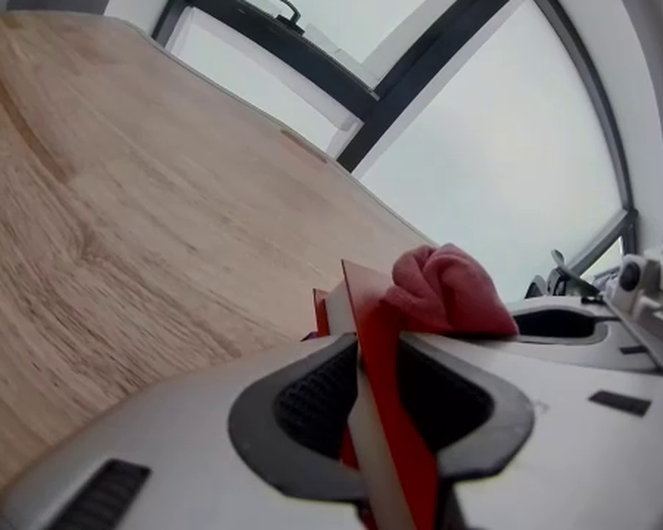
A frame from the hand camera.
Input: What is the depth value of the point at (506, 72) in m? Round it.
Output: Maybe 0.48 m.
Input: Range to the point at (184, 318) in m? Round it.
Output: It's about 0.13 m away.
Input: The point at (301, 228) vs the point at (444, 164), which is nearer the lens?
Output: That would be the point at (301, 228).
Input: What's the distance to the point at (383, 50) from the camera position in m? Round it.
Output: The depth is 0.53 m.
